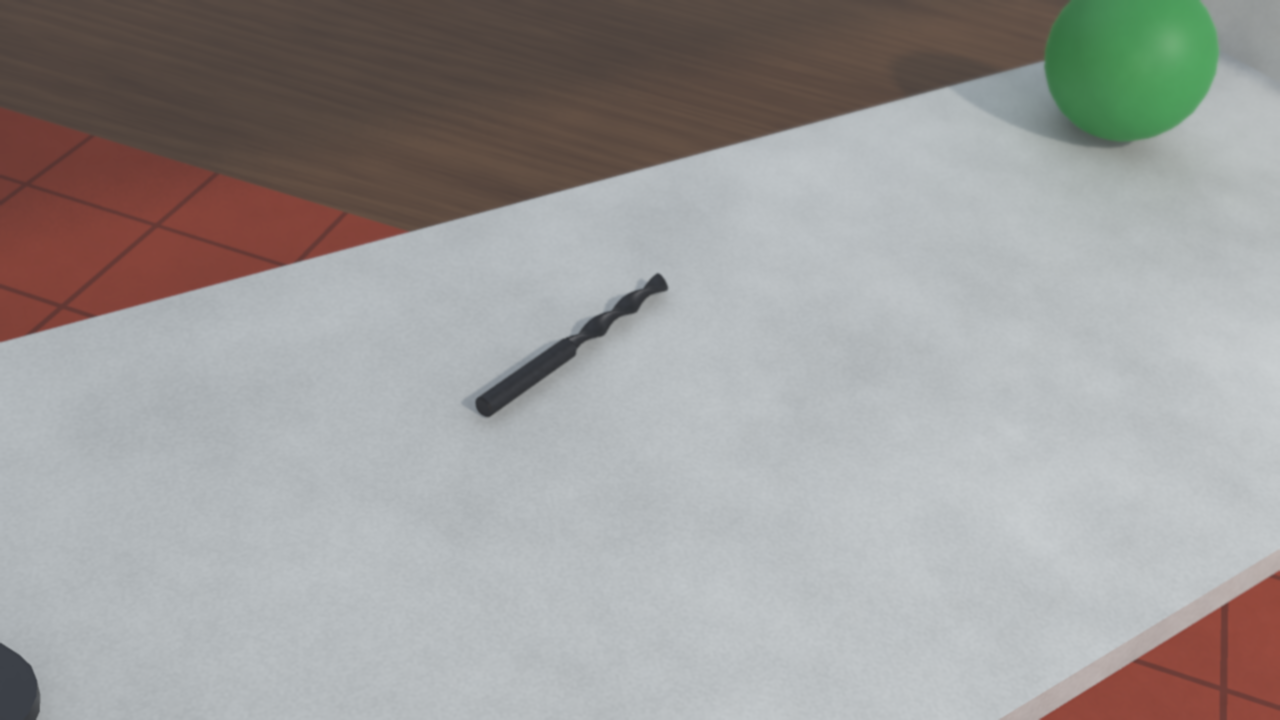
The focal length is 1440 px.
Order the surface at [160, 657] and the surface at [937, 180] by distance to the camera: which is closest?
the surface at [160, 657]
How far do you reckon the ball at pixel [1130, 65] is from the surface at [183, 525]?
approx. 9.8 in
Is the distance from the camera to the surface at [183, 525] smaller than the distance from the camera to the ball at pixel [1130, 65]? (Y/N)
Y
